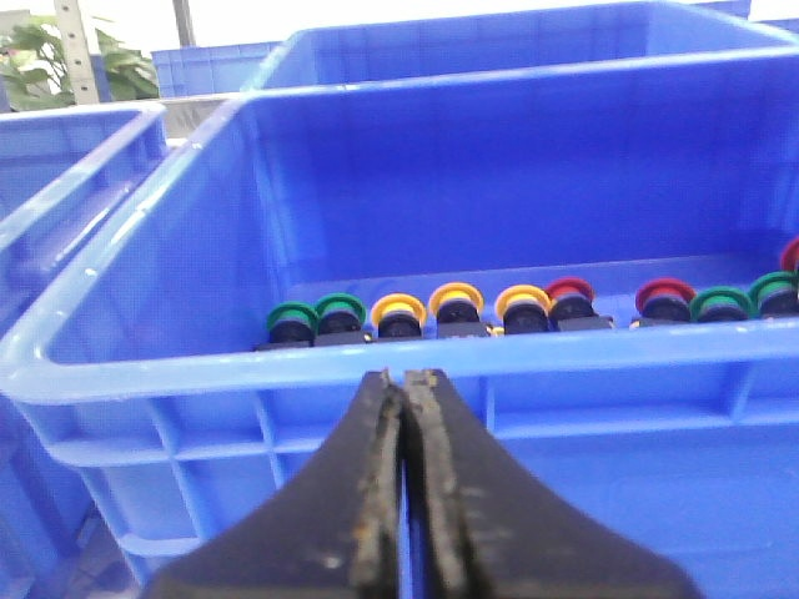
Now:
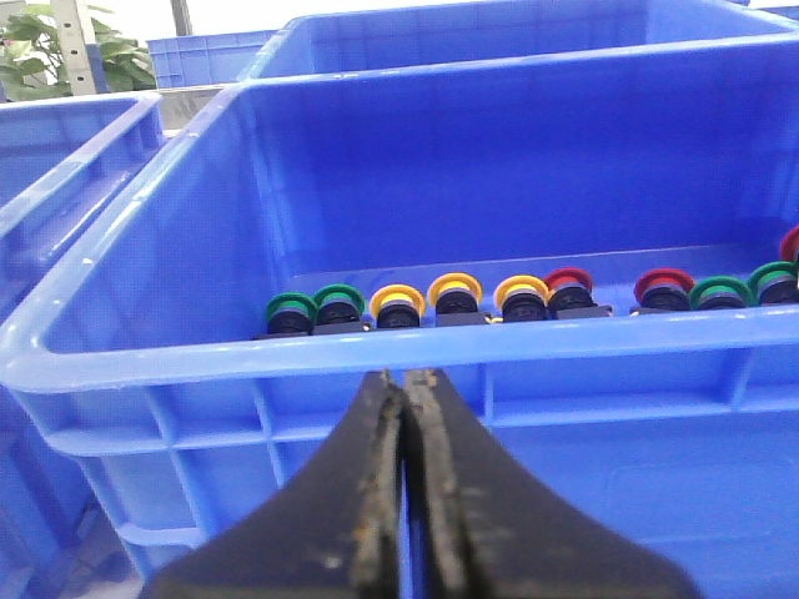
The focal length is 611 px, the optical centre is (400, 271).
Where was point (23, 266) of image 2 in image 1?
[26, 276]
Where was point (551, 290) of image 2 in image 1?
[552, 300]
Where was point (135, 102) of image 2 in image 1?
[139, 113]
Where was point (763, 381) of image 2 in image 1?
[763, 393]
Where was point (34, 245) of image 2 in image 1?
[37, 255]
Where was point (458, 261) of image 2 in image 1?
[459, 271]
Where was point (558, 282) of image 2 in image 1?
[559, 292]
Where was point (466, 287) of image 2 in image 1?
[467, 297]
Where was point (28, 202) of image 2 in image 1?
[32, 213]
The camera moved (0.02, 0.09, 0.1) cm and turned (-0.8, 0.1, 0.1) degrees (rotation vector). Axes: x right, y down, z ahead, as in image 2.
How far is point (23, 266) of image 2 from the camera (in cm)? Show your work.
Same point in image 1: (26, 276)
Lens distortion: small
Without the rotation = (26, 276) rotated by (0.8, -0.1, -0.1) degrees = (25, 268)
Parallax in x = 25 − 23 = 2 px, too small to triangulate
Depth ≈ 26.9 cm
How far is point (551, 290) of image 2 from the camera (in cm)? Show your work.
Same point in image 1: (552, 300)
Lens distortion: small
Without the rotation = (552, 300) rotated by (0.8, -0.1, -0.1) degrees = (551, 291)
Parallax in y = 291 − 290 = 1 px, too small to triangulate
Depth ≈ 42.1 cm
